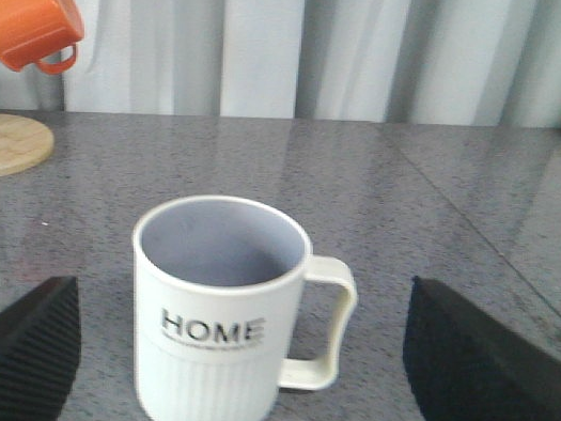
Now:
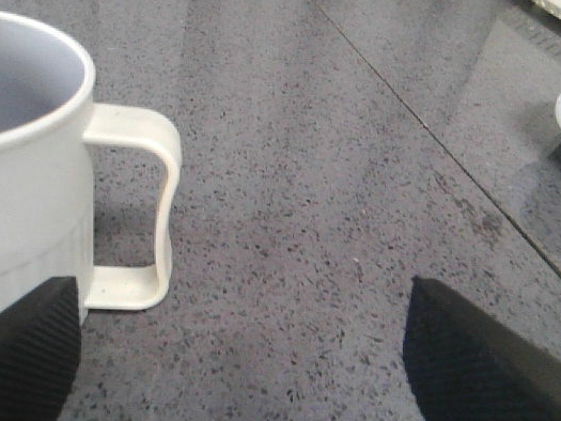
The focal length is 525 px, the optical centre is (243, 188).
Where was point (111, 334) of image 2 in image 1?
[293, 407]
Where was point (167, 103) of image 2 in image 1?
hidden
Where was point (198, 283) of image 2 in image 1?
[345, 375]
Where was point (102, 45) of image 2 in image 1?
[240, 188]
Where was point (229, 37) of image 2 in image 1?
[332, 179]
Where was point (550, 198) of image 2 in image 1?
out of view
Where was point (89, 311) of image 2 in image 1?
[279, 389]
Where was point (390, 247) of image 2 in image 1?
hidden
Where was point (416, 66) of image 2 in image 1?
[487, 202]
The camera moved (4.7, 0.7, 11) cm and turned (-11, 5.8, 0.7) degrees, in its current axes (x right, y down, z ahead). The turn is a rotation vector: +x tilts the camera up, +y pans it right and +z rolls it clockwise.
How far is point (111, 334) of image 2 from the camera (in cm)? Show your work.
In image 1: (293, 407)
Lens distortion: small
With the camera's turn undone = (293, 407) rotated by (11, -5.8, -0.7) degrees = (240, 295)
Parallax in x = 240 − 111 = 129 px
Pixels from centre = 240 − 243 = -3 px
Depth = (focal length × move right − pixels from centre × move ahead) ÷ parallax = (525 × 4.7 − (-3) × 11) ÷ 129 = (2467.5 − (-33)) ÷ 129 = 2500.5 ÷ 129 = 19.4 cm
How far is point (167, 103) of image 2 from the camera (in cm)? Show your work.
In image 1: hidden, so can't triangulate
Depth by eye ≈ 32.7 cm
